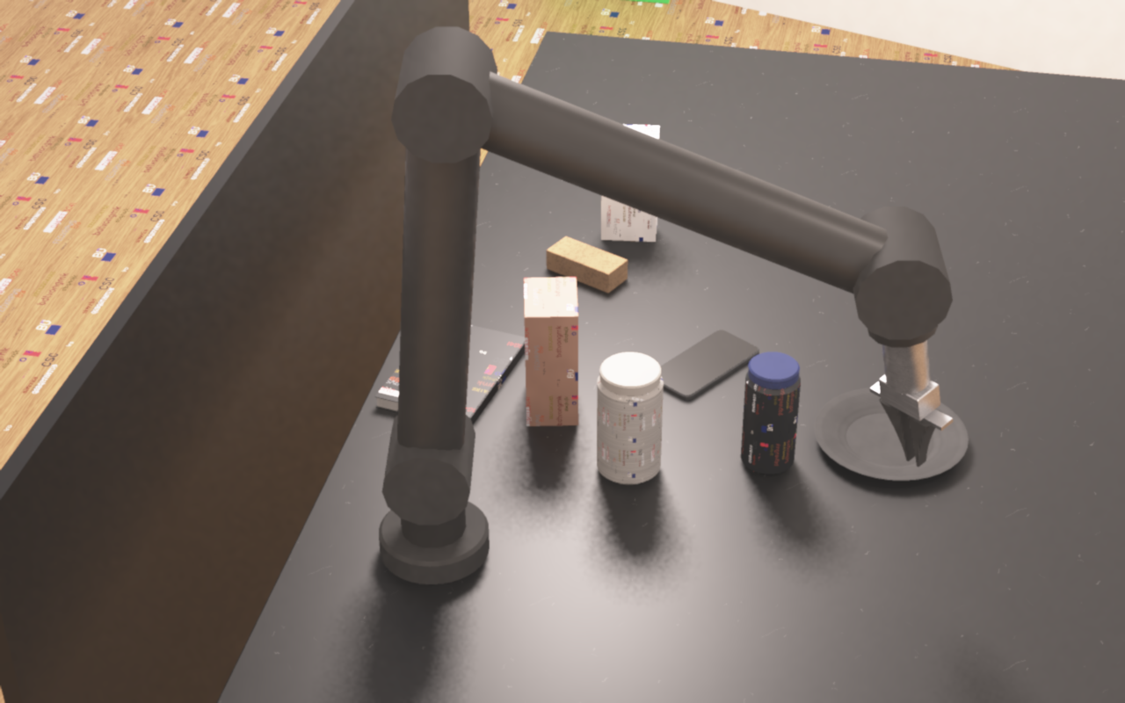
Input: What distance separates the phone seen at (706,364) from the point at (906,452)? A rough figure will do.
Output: About 0.4 m
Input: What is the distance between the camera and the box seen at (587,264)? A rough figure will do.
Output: About 2.6 m
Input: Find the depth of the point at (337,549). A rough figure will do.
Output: About 2.2 m
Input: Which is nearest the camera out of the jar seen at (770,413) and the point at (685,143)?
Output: The jar seen at (770,413)
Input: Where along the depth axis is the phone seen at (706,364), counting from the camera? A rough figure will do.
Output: About 2.4 m
